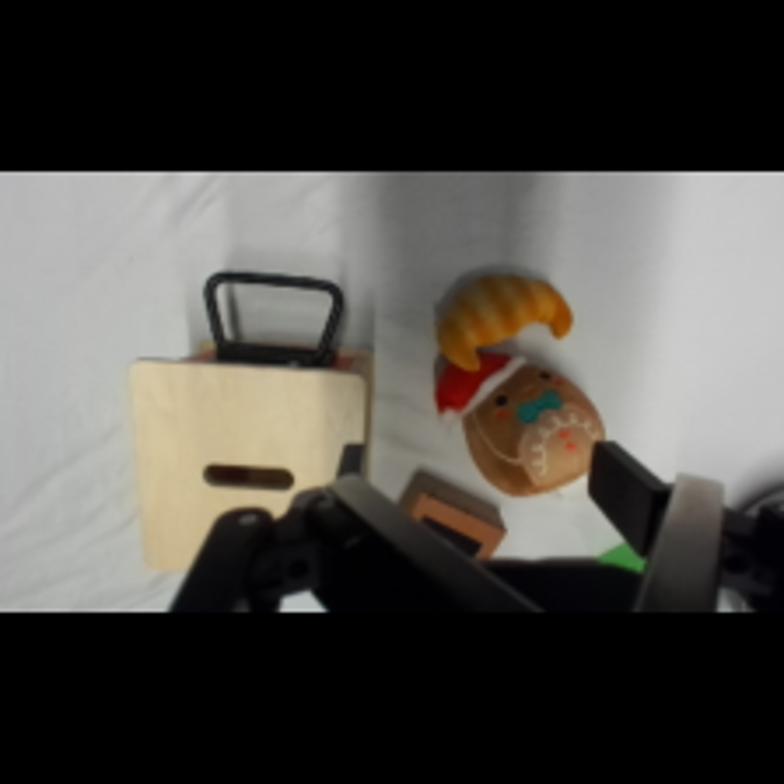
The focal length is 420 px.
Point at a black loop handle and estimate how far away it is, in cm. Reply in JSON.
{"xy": [271, 320], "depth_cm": 37.1}
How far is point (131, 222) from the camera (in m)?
0.35
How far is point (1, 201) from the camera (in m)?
0.34
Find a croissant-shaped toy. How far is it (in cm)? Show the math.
Pixel: (505, 309)
Endpoints: (434, 335), (559, 290)
Span in pixels = √((559 - 434)² + (335 - 290)²) = 133 px
Actual span ≈ 11.1 cm
Distance from the camera = focal length × actual span / span in pixels = 420 × 11.1 / 133 = 35.1 cm
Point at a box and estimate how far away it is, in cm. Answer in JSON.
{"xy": [246, 460], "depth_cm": 29.0}
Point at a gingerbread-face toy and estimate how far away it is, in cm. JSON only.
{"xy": [533, 432], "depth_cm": 32.2}
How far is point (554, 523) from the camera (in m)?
0.42
